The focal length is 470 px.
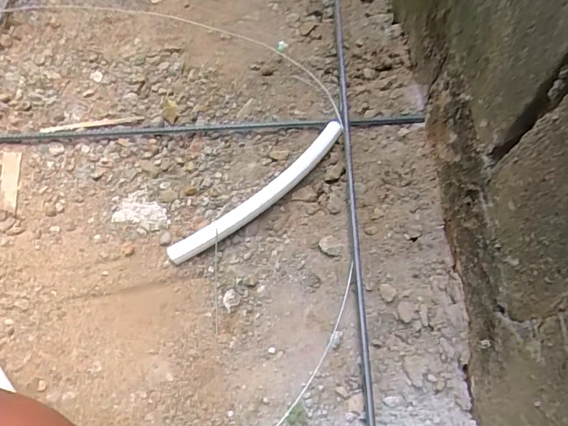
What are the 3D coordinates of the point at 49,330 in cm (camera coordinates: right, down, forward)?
(-29.5, 14.8, 59.0)

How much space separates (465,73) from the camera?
23.86 inches

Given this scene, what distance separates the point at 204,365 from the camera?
57.3 cm

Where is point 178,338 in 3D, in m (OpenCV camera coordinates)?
(-0.131, 0.156, 0.587)

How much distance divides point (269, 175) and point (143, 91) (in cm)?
27.8

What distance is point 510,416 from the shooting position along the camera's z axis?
464 mm

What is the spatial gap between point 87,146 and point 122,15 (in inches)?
12.40

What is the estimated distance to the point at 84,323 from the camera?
0.593m

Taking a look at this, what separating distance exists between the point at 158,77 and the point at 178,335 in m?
0.451

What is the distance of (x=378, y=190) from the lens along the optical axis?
697mm

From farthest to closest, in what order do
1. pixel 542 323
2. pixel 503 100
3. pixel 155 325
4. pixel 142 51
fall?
pixel 142 51 > pixel 155 325 > pixel 503 100 > pixel 542 323

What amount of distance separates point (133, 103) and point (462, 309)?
59.6 centimetres

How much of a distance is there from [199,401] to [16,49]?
704mm

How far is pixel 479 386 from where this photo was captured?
1.749 feet

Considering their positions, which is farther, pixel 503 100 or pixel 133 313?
pixel 133 313

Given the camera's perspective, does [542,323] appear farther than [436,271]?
No

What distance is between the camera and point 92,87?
2.624 feet

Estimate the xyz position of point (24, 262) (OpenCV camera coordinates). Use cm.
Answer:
(-34.7, 6.7, 62.9)

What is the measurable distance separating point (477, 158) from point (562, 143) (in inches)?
6.23

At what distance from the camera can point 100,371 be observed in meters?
0.570

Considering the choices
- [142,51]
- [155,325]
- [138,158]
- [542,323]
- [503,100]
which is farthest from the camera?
[142,51]

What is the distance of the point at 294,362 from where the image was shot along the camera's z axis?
1.893 ft
